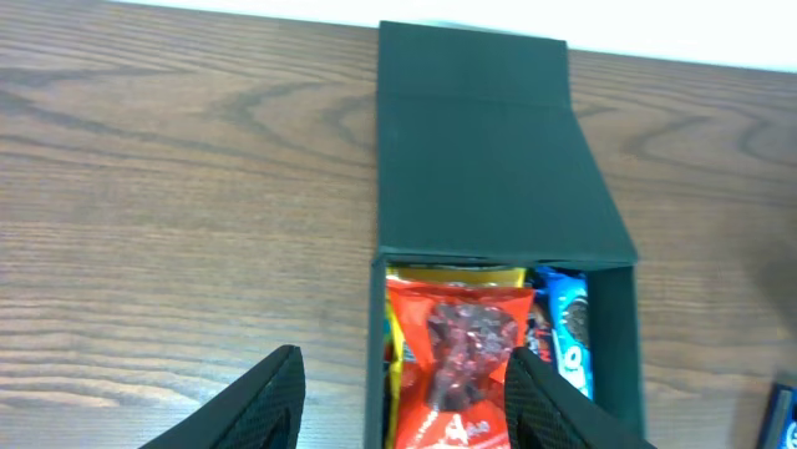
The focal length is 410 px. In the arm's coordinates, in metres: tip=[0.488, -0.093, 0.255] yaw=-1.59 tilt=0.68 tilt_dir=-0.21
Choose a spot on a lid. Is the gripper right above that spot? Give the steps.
Lid: at (493, 192)
Where the gripper would land: (354, 327)
Error right in the image ≈ 0.106 m
Error up in the image ≈ 0.108 m
Image right, in the arm's axes = (cos(yaw), sin(yaw)) = (cos(-1.59), sin(-1.59)) = (-0.019, -1.000)
Image up, in the arm's axes = (-sin(yaw), cos(yaw)) = (1.000, -0.019)
Move = error right · image right + error up · image up = 0.106 · (-0.019, -1.000) + 0.108 · (1.000, -0.019) = (0.106, -0.108) m
Target = tip + move = (0.488, -0.093) + (0.106, -0.108) = (0.594, -0.201) m
Length of the move = √(0.106² + (-0.108)²) = 0.151 m
Lined up (within 0.02 m)? 0.151 ≥ 0.02, so no
